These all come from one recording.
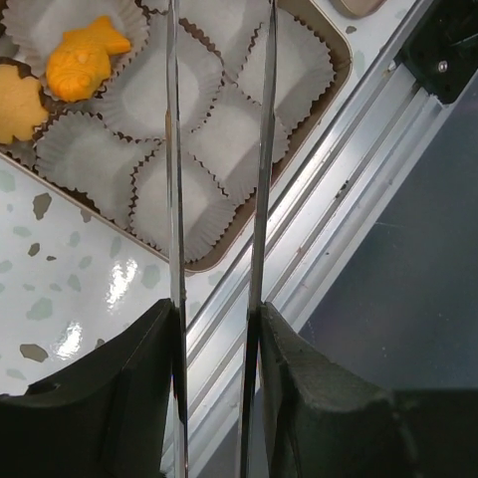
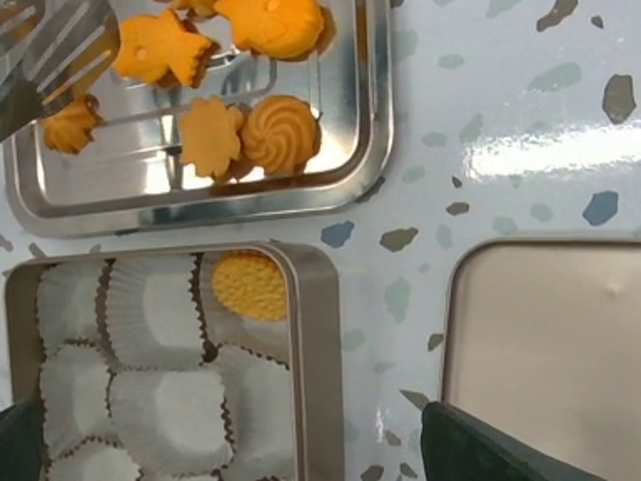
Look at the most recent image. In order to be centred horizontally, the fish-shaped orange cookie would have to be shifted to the right.
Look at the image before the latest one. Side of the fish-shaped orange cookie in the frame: left.
